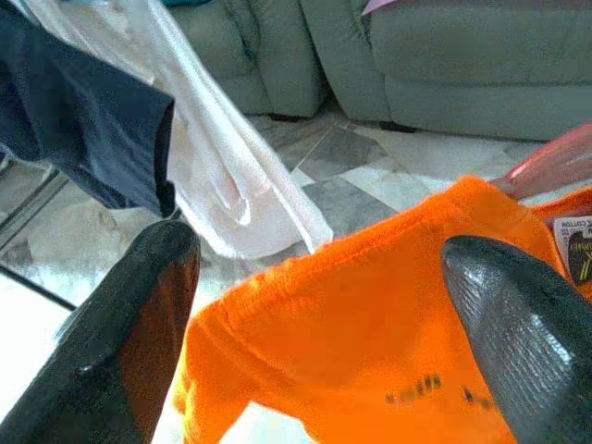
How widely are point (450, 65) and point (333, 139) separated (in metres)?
0.440

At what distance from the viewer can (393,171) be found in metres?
1.070

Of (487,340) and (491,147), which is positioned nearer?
(487,340)

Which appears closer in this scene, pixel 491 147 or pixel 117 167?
pixel 117 167

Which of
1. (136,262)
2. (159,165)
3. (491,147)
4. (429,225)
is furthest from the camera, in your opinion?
(491,147)

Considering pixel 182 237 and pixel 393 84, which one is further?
pixel 393 84

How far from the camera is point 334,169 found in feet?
3.716

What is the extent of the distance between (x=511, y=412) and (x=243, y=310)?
0.107m

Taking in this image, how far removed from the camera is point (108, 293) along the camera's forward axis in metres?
0.065

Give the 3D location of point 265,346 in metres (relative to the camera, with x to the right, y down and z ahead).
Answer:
(-0.015, 0.057, 0.169)

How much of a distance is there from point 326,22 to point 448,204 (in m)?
0.965

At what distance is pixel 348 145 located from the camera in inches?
46.56

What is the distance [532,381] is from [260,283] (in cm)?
11.1

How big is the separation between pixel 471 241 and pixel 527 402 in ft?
0.123

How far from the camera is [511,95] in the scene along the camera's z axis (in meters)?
0.875

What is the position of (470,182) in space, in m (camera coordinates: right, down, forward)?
(0.065, -0.014, 0.140)

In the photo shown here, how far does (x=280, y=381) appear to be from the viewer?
0.191m

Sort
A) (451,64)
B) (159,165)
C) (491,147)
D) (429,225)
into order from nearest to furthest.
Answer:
1. (429,225)
2. (159,165)
3. (451,64)
4. (491,147)

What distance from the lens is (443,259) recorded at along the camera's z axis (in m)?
0.101

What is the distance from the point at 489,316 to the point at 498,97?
3.204 ft

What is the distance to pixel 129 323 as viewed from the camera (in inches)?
2.43

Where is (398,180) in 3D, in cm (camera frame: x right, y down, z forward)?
(28.2, -11.1, 104.6)

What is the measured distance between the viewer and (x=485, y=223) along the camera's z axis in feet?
0.456
